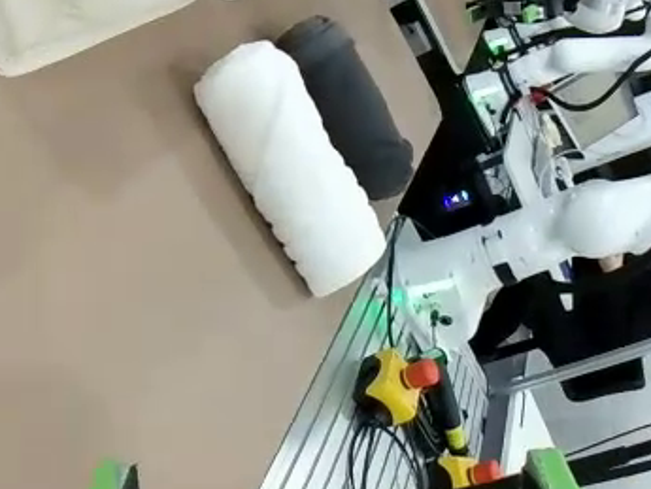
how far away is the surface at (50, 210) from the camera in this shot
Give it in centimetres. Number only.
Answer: 37.9
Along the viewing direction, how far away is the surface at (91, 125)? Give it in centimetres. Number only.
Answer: 43.3
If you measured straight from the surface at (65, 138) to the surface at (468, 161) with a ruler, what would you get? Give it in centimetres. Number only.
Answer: 181.2
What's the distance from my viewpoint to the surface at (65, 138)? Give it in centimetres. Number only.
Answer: 40.8
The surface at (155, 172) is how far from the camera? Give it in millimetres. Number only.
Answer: 474
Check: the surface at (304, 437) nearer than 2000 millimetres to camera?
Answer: Yes.
